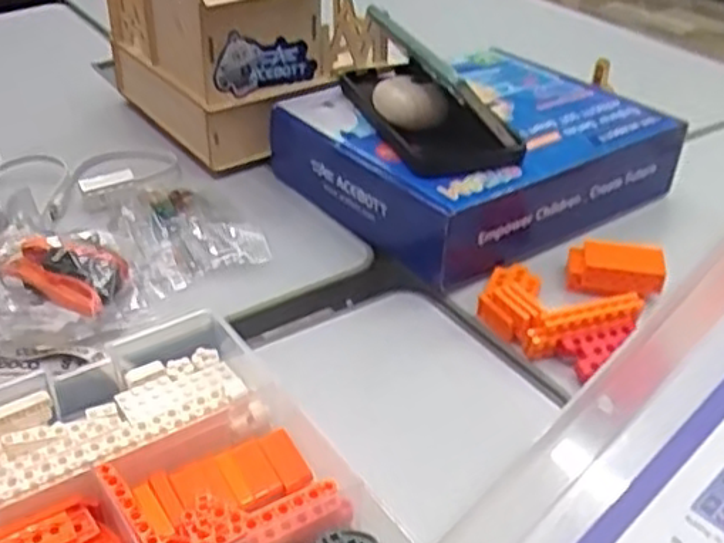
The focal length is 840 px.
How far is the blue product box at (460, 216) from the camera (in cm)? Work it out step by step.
Endpoints: (320, 205), (685, 121)
Physical span ≈ 27.5 cm
Span in the image = √((685 - 320)² + (205 - 121)²) = 375 px
Distance = focal length × physical span / span in the image = 840 × 27.5 / 375 = 61.6 cm
